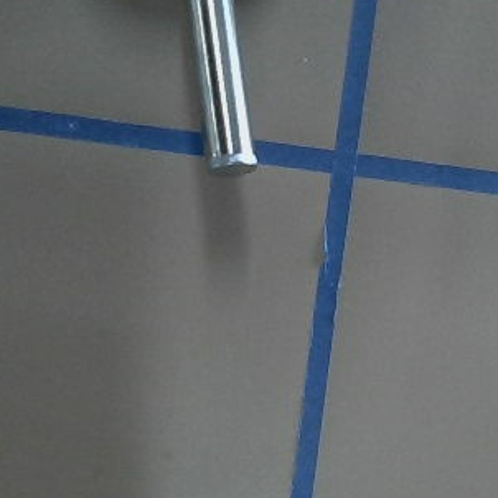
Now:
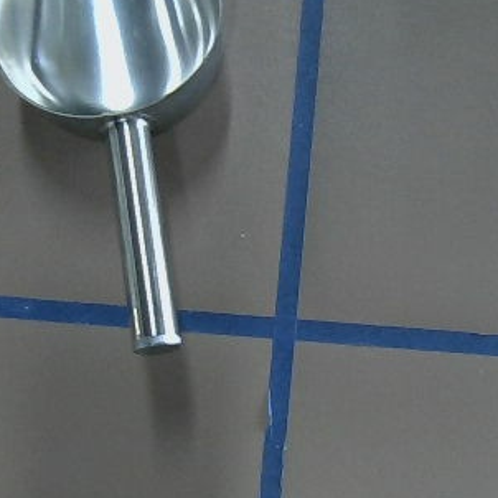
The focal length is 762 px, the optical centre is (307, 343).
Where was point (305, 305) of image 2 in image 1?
[366, 140]
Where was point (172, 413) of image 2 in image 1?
[225, 245]
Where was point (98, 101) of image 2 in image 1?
out of view
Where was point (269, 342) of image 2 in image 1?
[327, 176]
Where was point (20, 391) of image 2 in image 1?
[66, 216]
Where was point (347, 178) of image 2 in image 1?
[416, 5]
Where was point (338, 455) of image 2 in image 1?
[392, 296]
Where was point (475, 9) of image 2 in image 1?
out of view
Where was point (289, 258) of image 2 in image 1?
[352, 87]
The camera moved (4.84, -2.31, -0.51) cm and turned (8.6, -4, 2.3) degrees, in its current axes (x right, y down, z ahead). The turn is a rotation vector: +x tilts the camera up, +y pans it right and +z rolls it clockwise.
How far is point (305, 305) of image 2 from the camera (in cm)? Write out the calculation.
Match in image 1: (366, 140)
Lens distortion: small
Without the rotation = (366, 140) rotated by (-8.6, 4, -2.3) degrees = (412, 254)
Shift in x = 412 - 305 = 107 px
Pixels from centre = 412 - 307 = 105 px
Depth = (focal length · move right - pixels from centre · move ahead) / shift = (762 · 4.84 - 105 · (-0.51)) / 107 = (3688.08 - (-53.55)) / 107 = 3741.63 / 107 = 35.0 cm
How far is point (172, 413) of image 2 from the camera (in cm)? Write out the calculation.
Match in image 1: (225, 245)
Lens distortion: small
Without the rotation = (225, 245) rotated by (-8.6, 4, -2.3) degrees = (277, 362)
Shift in x = 277 - 172 = 105 px
Pixels from centre = 277 - 307 = -30 px
Depth = (focal length · move right - pixels from centre · move ahead) / shift = (762 · 4.84 - (-30) · (-0.51)) / 105 = (3688.08 - 15.3) / 105 = 3672.78 / 105 = 35.0 cm
